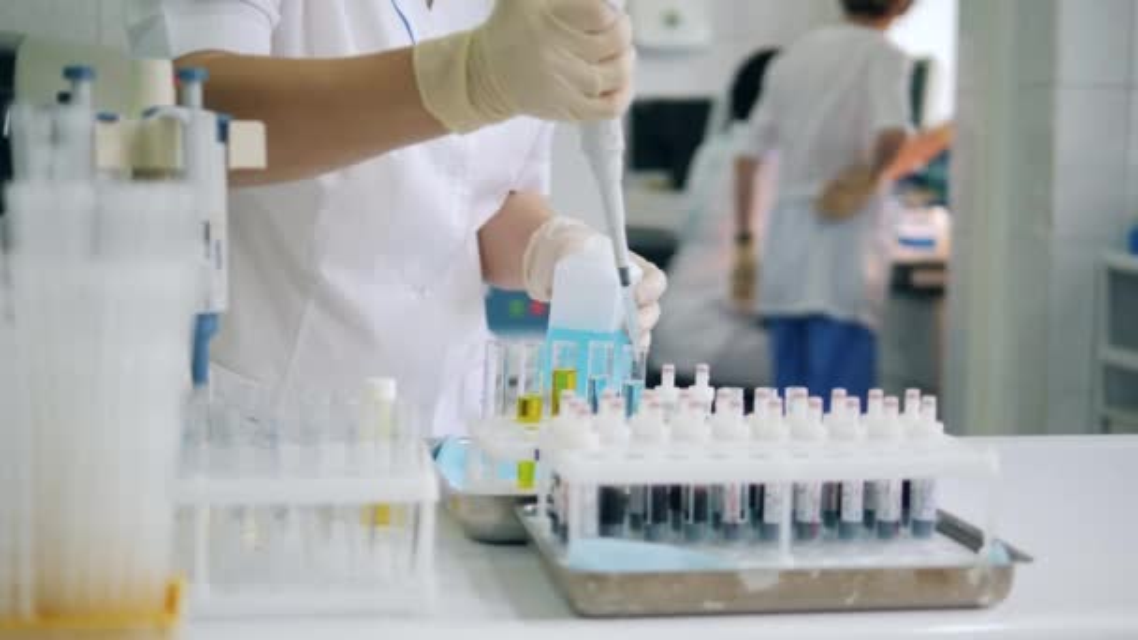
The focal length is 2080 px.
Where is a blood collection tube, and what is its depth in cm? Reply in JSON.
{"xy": [809, 487], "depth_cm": 129.1}
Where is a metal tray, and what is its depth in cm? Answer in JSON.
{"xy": [781, 582], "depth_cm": 122.4}
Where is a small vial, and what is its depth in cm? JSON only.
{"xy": [925, 483], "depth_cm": 130.4}
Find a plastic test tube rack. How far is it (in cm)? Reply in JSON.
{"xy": [768, 483], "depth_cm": 127.1}
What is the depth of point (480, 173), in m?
1.951
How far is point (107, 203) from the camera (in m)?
1.072
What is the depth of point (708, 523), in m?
1.295
